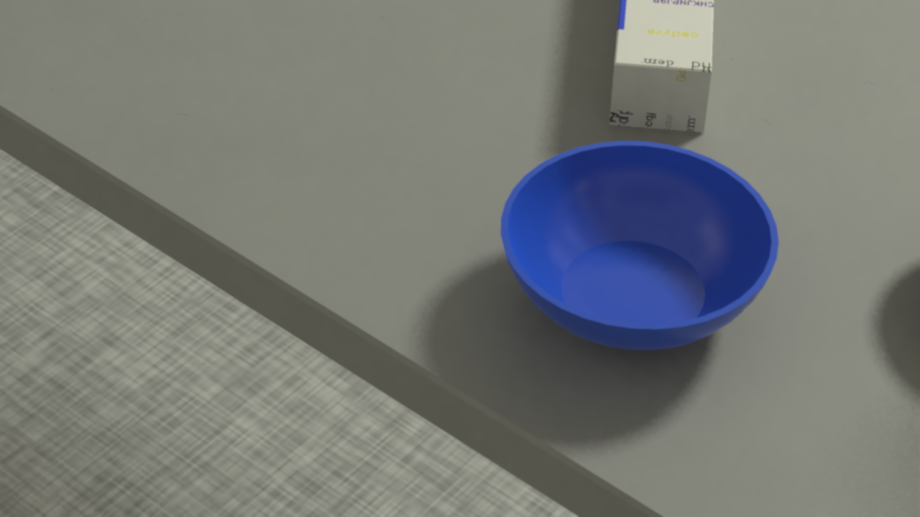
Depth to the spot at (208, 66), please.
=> 98.8 cm
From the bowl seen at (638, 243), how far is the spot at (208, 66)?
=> 23.7 cm
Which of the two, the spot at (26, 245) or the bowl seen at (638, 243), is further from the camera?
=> the spot at (26, 245)
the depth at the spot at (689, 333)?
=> 81.6 cm
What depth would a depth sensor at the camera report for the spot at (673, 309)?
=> 86.5 cm
